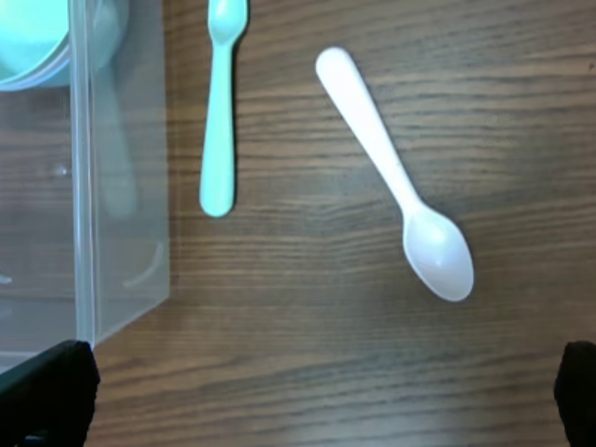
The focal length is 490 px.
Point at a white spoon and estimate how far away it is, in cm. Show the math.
Location: (435, 243)
Endpoints: (336, 48), (461, 299)
Apparent size = √((461 − 336)² + (299 − 48)²) = 280 px
Real size ≈ 15.8 cm
Depth = focal length × real size / apparent size = 490 × 15.8 / 280 = 27.6 cm
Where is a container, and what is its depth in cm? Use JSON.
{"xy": [39, 245], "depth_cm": 33.2}
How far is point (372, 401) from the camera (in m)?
0.288
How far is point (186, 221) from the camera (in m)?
0.310
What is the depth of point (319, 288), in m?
0.294
